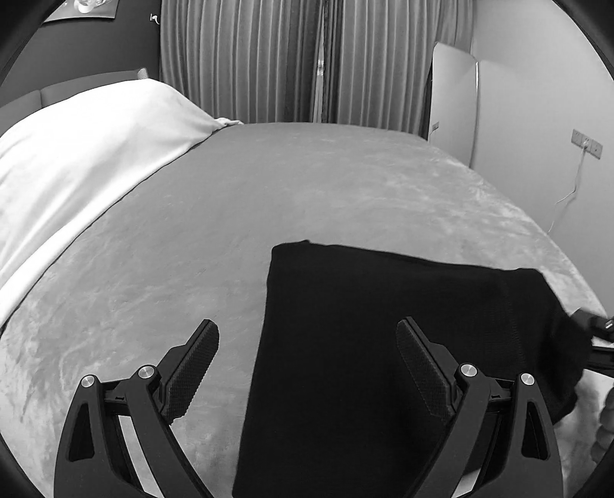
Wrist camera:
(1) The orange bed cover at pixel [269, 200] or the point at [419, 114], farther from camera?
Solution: The point at [419, 114].
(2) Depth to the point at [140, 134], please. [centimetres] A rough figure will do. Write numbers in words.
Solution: Fifty-five centimetres.
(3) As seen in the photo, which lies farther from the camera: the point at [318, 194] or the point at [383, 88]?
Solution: The point at [383, 88].
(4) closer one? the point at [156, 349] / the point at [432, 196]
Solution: The point at [156, 349].
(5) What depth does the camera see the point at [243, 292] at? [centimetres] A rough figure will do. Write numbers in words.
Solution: Twenty-five centimetres.
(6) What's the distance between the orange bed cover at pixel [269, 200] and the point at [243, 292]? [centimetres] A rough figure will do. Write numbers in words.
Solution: Twenty-three centimetres.
